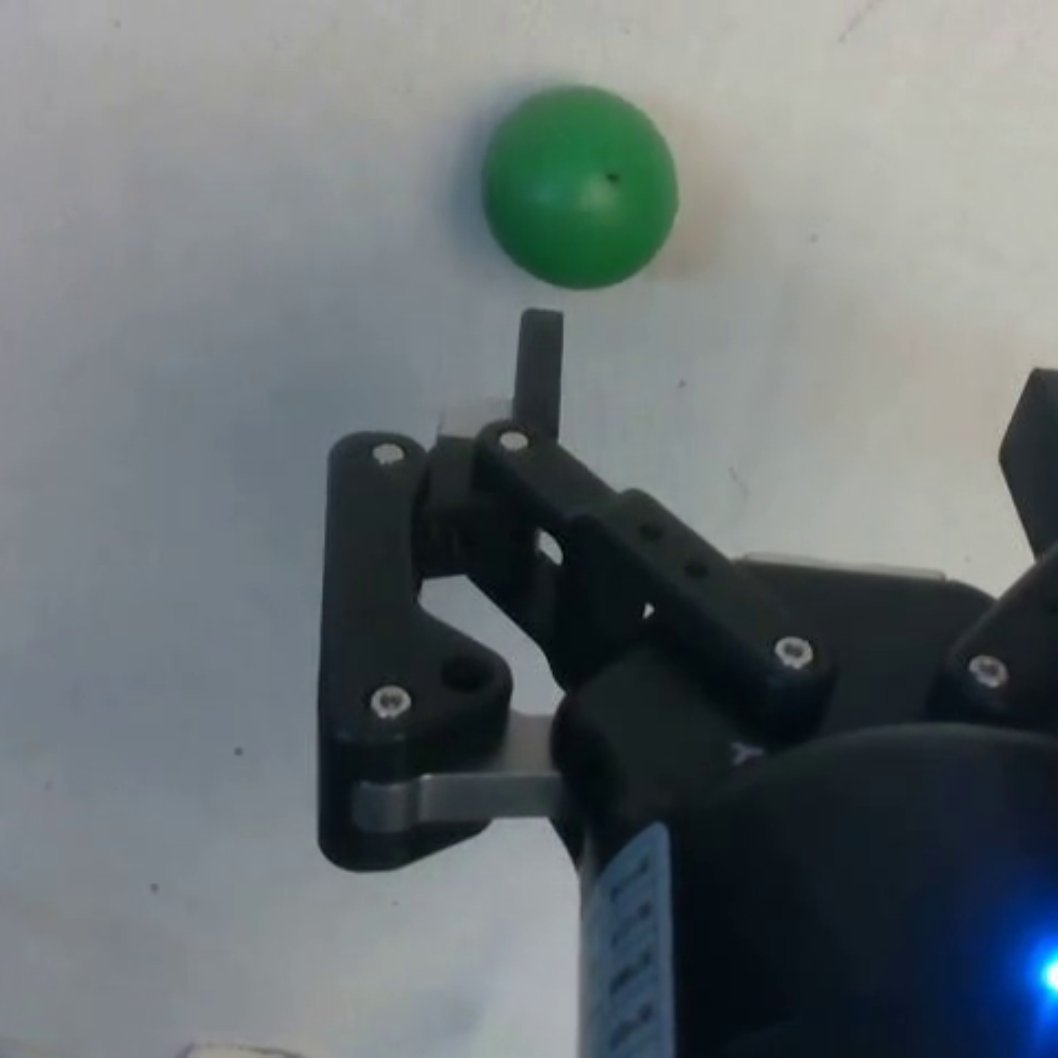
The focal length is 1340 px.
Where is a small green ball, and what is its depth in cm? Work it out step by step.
Pixel: (579, 184)
Edge pixels: (580, 87), (580, 288)
Size in pixels = 288 - 87 = 201 px
Physical size ≈ 4.2 cm
Distance from the camera = focal length × physical size / size in pixels = 1340 × 4.2 / 201 = 28.0 cm
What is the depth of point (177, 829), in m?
0.480
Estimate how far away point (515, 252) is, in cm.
29.8
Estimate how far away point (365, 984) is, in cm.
54.0
